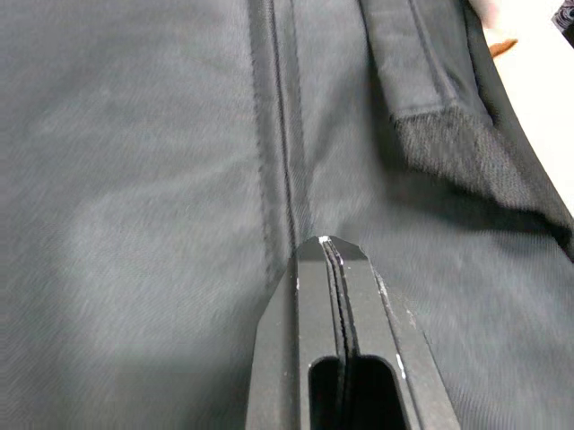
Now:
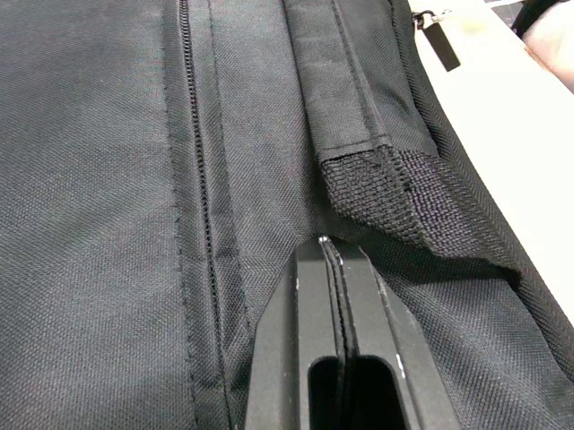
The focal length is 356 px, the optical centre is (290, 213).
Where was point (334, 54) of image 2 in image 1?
[406, 28]
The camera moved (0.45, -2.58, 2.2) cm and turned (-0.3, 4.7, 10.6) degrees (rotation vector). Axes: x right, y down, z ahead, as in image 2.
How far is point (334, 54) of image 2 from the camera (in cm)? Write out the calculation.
Same point in image 1: (406, 28)
Lens distortion: small
With the camera's turn undone = (406, 28) rotated by (0.3, -4.7, -10.6) degrees = (340, 14)
Disparity in y = 14 - 54 = -40 px
Pixels from centre = 14 - 213 = -199 px
Depth = (focal length * move down - pixels from centre * move ahead) / disparity = (356 * (-2.58) - (-199) * 2.2) / (-40) = (-918.48 - (-437.8)) / (-40) = -480.68 / (-40) = 12.0 cm
